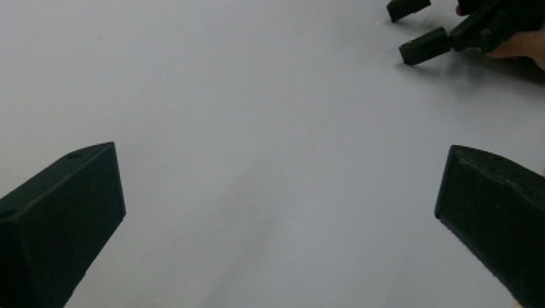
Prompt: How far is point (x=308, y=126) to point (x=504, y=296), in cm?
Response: Just about 17.1 cm.

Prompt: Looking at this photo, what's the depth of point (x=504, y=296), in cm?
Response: Approximately 20.3 cm.

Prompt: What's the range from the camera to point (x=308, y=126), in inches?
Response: Somewhere near 10.3 in.

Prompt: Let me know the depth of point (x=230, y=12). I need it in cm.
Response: Estimated at 33.9 cm.

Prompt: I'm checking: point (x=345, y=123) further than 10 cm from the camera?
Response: yes

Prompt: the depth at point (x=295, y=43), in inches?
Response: 12.7 in.

